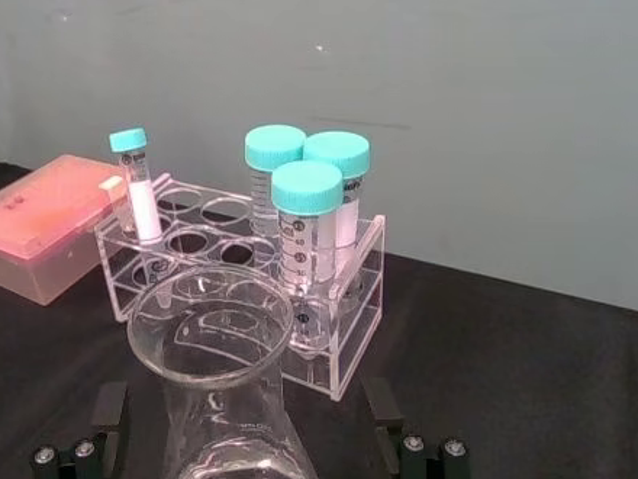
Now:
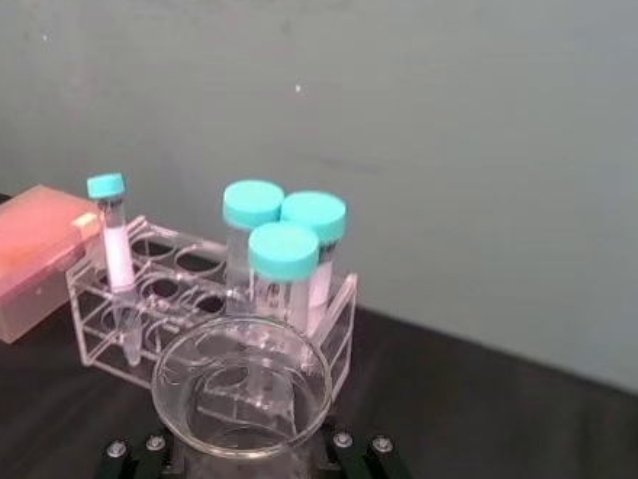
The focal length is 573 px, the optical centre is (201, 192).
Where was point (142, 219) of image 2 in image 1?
[167, 177]
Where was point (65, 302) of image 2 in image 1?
[97, 264]
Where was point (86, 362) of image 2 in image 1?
[119, 318]
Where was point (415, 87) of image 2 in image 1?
[441, 37]
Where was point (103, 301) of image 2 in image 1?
[133, 257]
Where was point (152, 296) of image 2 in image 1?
[181, 249]
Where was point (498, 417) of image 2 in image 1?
[538, 352]
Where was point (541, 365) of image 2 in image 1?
[582, 300]
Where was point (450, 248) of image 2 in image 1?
[485, 202]
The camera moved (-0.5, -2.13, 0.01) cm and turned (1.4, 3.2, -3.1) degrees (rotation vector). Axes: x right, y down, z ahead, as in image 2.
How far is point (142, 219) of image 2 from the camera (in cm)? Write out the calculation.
Same point in image 1: (167, 177)
Lens distortion: small
Without the rotation = (167, 177) rotated by (-1.4, -3.2, 3.1) degrees = (135, 188)
Parallax in y = 188 - 219 = -31 px
Pixels from centre = 188 - 192 = -4 px
Depth = (focal length * move down - pixels from centre * move ahead) / parallax = (573 * (-2.13) - (-4) * 0.01) / (-31) = (-1220.49 - (-0.04)) / (-31) = -1220.45 / (-31) = 39.4 cm
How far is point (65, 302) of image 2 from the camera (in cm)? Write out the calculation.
Same point in image 1: (97, 264)
Lens distortion: small
Without the rotation = (97, 264) rotated by (-1.4, -3.2, 3.1) degrees = (59, 273)
Parallax in y = 273 - 302 = -29 px
Pixels from centre = 273 - 192 = 81 px
Depth = (focal length * move down - pixels from centre * move ahead) / parallax = (573 * (-2.13) - 81 * 0.01) / (-29) = (-1220.49 - 0.81) / (-29) = -1221.3 / (-29) = 42.1 cm
